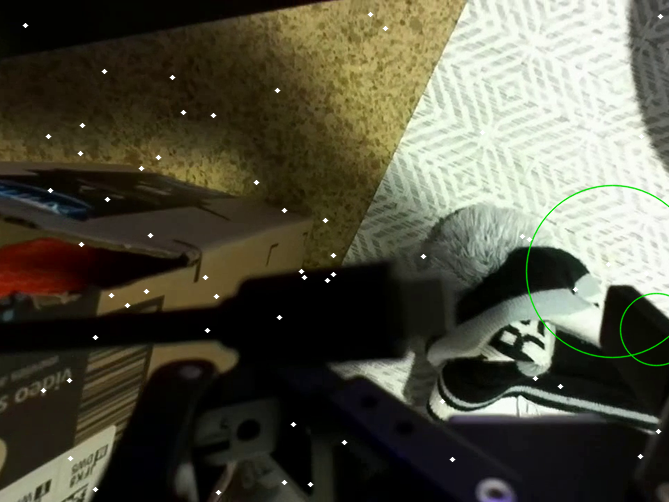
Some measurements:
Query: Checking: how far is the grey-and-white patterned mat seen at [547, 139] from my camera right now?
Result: 34.9 centimetres
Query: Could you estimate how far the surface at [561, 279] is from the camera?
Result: 28.9 centimetres
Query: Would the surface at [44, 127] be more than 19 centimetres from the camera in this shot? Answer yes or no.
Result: yes
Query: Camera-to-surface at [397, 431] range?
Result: 8.5 centimetres
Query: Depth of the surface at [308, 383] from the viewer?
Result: 10.5 centimetres
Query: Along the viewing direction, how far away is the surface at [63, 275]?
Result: 29.0 centimetres
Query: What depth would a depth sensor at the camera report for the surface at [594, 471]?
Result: 8.2 centimetres
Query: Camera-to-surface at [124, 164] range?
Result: 40.1 centimetres
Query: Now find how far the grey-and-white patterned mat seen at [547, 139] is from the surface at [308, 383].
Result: 30.7 centimetres
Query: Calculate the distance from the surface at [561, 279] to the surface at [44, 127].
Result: 40.4 centimetres
